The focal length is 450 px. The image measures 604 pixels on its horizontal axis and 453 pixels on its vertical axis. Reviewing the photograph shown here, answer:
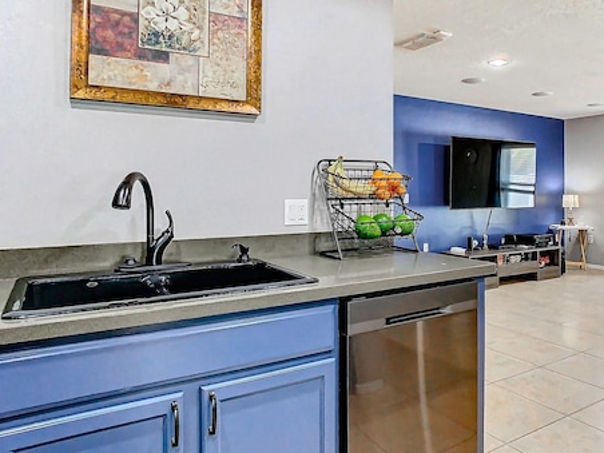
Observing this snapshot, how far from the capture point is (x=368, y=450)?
156 cm

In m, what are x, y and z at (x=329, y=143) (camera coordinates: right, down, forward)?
(0.13, -0.40, 2.11)

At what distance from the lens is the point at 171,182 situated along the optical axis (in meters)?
1.82

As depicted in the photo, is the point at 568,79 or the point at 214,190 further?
the point at 568,79

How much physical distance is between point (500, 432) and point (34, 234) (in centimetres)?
233

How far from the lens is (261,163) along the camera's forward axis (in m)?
1.98

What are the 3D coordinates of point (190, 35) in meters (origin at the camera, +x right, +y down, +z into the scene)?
(-0.44, -0.76, 1.79)

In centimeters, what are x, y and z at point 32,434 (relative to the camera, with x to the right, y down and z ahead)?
(-62, 48, 112)

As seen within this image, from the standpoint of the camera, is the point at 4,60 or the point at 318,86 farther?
the point at 318,86

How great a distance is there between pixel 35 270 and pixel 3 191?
0.94 feet

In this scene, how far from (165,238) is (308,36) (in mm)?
1102

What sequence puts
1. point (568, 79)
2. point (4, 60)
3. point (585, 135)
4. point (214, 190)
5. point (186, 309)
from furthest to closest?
point (585, 135)
point (568, 79)
point (214, 190)
point (4, 60)
point (186, 309)

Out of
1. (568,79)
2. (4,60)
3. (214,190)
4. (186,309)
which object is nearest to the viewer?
(186,309)

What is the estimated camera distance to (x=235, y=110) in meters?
1.88

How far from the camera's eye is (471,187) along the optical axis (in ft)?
19.4

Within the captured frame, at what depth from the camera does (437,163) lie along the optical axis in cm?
588

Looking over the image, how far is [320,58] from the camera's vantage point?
205cm

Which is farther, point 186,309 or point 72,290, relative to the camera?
point 72,290

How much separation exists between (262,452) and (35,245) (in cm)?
104

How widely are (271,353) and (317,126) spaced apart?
1.11m

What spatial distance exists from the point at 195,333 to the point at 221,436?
12.3 inches

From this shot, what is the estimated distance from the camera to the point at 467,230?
244 inches

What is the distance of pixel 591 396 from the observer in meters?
2.67
